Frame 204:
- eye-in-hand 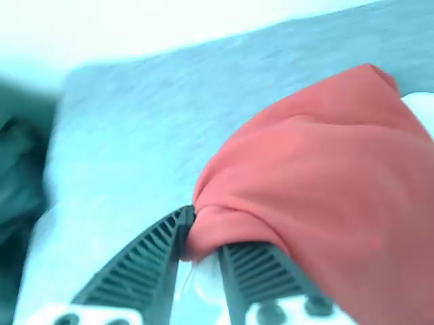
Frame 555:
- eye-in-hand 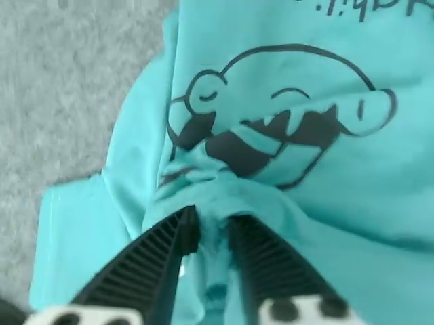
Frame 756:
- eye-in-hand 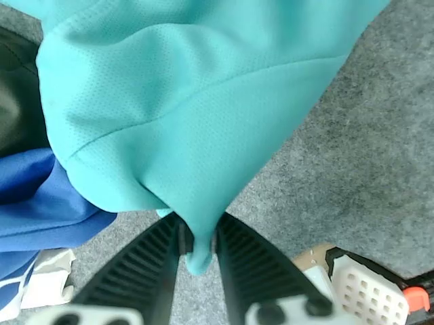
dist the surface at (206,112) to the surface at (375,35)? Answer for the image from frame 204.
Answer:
8.5 inches.
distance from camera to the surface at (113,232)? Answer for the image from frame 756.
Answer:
9.2 inches.
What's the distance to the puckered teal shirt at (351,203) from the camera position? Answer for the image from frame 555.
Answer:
6.0 inches.
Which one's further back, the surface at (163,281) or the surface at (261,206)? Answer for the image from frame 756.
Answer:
The surface at (261,206).
